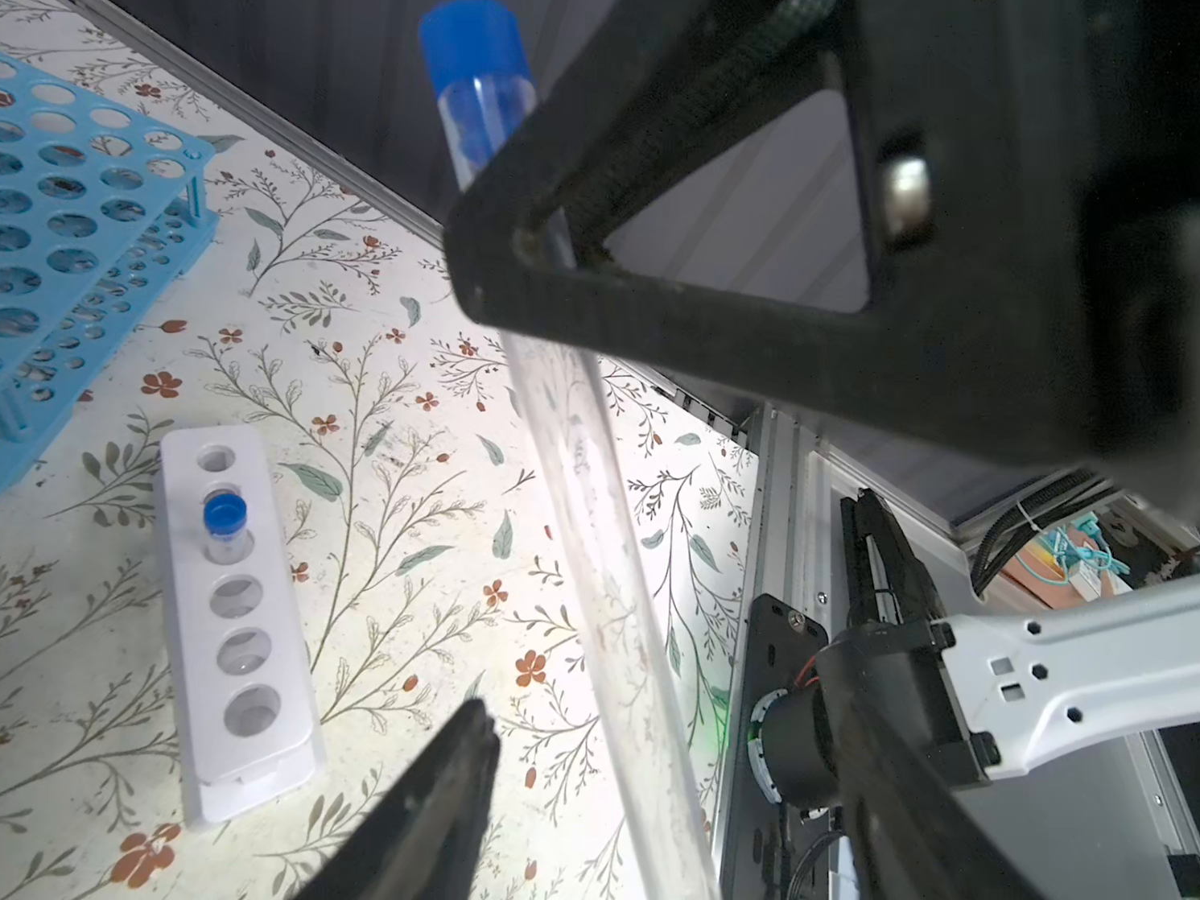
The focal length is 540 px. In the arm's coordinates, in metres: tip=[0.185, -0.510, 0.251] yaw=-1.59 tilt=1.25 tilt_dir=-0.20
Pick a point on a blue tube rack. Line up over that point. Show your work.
Blue tube rack: at (31, 180)
Going straight down, the gripper lands at: (659, 730)
Offset right in the image ≈ -0.254 m
Offset up in the image ≈ 0.231 m
Image right, in the arm's axes = (cos(yaw), sin(yaw)) = (cos(-1.59), sin(-1.59)) = (-0.019, -1.000)
Image up, in the arm's axes = (-sin(yaw), cos(yaw)) = (1.000, -0.019)
Move = offset right × image right + offset up × image up = -0.254 × (-0.019, -1.000) + 0.231 × (1.000, -0.019) = (0.236, 0.250) m
Target = tip + move = (0.185, -0.510) + (0.236, 0.250) = (0.421, -0.260) m
Distance to move = √(0.236² + 0.250²) = 0.344 m
Lined up before the move (within 0.02 m)? 0.344 ≥ 0.02, so no
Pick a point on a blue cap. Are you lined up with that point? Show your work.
Blue cap: at (472, 43)
Going straight down, the gripper lands at: (659, 730)
Offset right in the image ≈ -0.062 m
Offset up in the image ≈ 0.067 m
Image right, in the arm's axes = (cos(yaw), sin(yaw)) = (cos(-1.59), sin(-1.59)) = (-0.019, -1.000)
Image up, in the arm's axes = (-sin(yaw), cos(yaw)) = (1.000, -0.019)
Move = offset right × image right + offset up × image up = -0.062 × (-0.019, -1.000) + 0.067 × (1.000, -0.019) = (0.068, 0.061) m
Target = tip + move = (0.185, -0.510) + (0.068, 0.061) = (0.253, -0.449) m
Distance to move = √(0.068² + 0.061²) = 0.091 m
Lined up (within 0.02 m)? 0.091 ≥ 0.02, so no
